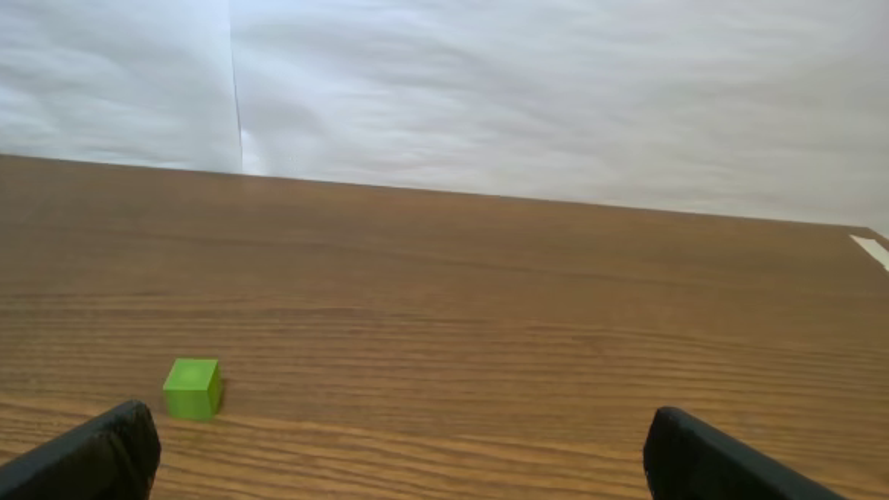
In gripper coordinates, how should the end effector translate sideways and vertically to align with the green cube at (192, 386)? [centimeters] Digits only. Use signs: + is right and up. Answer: [-12.8, -12.6]
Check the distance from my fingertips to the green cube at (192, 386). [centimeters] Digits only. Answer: 23.9
